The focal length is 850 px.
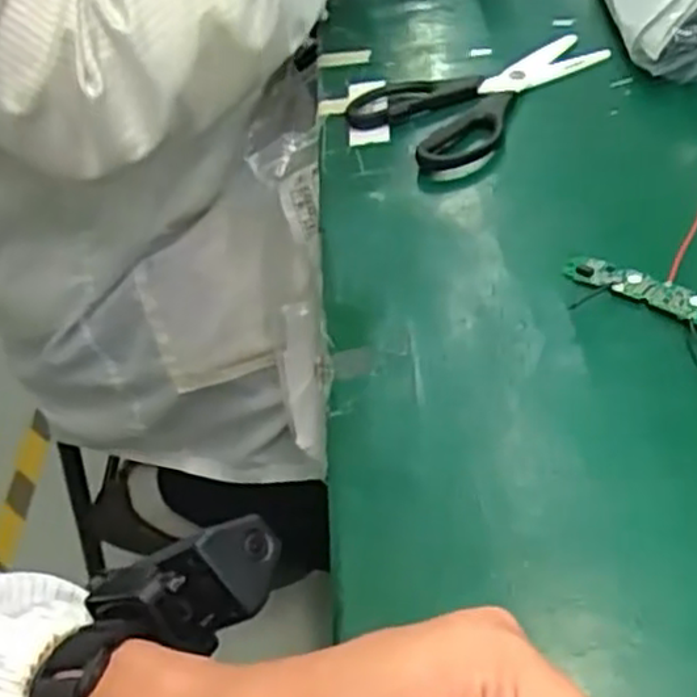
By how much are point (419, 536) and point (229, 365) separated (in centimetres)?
46.3

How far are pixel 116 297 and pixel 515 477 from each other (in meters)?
0.516

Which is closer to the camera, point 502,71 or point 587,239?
point 587,239

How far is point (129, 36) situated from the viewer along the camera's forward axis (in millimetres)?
523

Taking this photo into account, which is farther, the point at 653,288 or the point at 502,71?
the point at 502,71

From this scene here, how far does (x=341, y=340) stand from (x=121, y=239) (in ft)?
1.150

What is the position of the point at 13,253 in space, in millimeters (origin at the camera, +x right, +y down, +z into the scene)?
(-266, -77, 744)

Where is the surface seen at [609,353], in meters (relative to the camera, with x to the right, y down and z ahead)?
(0.125, 0.003, 0.389)

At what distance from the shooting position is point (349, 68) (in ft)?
2.133

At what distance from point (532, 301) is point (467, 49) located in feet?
1.001

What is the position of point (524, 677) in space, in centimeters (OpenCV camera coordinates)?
(4.4, 8.2, 20.7)

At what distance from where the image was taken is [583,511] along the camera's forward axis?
331 millimetres

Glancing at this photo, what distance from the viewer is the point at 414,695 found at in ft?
0.690

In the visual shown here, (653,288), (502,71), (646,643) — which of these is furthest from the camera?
(502,71)

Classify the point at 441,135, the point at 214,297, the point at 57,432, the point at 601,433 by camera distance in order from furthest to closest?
the point at 57,432 → the point at 214,297 → the point at 441,135 → the point at 601,433

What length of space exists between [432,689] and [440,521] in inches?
5.35

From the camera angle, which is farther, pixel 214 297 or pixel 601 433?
pixel 214 297

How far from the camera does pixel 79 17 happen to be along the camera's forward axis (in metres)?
0.514

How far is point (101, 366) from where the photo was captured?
81.4 centimetres

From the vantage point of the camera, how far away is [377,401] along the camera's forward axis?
39.2 centimetres

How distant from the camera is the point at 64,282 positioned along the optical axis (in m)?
0.755

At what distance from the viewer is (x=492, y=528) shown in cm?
33.6

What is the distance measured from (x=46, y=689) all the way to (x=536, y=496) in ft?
0.603
